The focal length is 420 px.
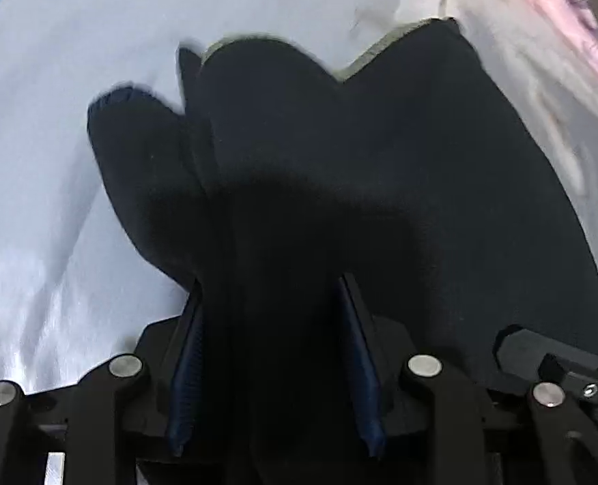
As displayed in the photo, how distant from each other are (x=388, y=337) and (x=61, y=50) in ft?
0.726

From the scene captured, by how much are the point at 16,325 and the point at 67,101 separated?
11.6 centimetres

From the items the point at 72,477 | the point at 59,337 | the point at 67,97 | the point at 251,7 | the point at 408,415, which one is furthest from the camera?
the point at 251,7

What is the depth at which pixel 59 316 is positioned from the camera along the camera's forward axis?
0.502 ft

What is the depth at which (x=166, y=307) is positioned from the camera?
0.562 ft

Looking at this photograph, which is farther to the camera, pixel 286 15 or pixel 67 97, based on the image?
pixel 286 15

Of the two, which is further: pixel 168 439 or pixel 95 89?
pixel 95 89

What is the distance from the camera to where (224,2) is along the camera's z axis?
25.6cm

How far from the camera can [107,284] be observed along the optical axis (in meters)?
0.166

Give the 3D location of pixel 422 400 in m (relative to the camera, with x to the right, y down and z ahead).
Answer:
(0.024, 0.032, 0.077)

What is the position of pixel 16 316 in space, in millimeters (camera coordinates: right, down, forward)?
(-116, 35, 145)

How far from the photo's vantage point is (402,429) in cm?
7.1

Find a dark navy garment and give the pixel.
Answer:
(347, 159)

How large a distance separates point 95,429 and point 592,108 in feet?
2.383

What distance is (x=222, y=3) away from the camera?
0.255m

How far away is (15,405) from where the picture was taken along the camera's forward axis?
6.3 cm

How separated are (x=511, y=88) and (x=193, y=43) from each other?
1.084 ft

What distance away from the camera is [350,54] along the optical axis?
0.291 metres
